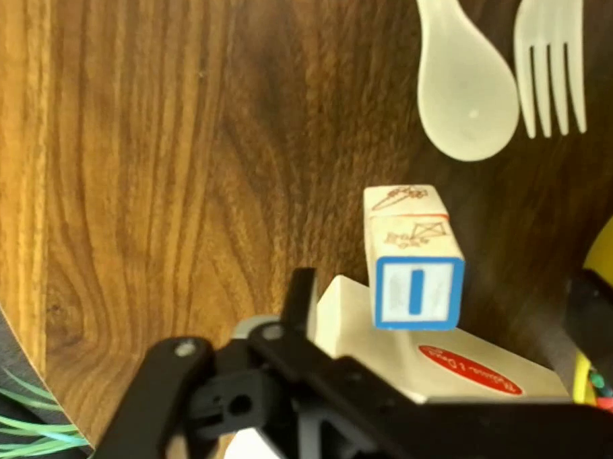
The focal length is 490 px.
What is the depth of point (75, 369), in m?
0.25
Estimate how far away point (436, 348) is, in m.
0.21
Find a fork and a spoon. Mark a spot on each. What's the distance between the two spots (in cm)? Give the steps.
Fork: at (549, 21), depth ≈ 17.9 cm
Spoon: at (465, 90), depth ≈ 18.6 cm
Gap in the image plane ≈ 3.7 cm
Depth gap = 18.6 − 17.9 = 0.7 cm
Distance = √(gap in the image plane² + depth gap²) = √(3.7² + 0.7²) = 3.8 cm
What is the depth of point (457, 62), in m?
0.18
